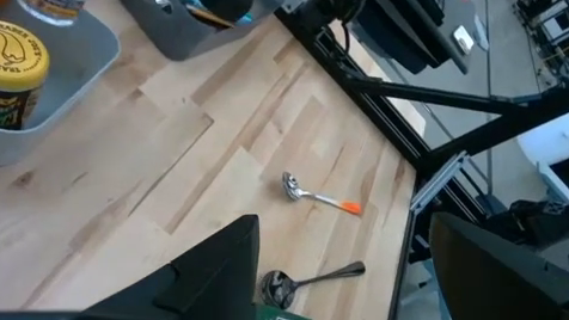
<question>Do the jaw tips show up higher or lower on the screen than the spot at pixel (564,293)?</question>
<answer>Higher.</answer>
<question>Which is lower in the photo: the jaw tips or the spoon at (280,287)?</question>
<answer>The spoon at (280,287).</answer>
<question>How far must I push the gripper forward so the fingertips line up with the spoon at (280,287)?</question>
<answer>~264 mm.</answer>
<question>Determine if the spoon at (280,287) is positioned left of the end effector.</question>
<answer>Yes.</answer>
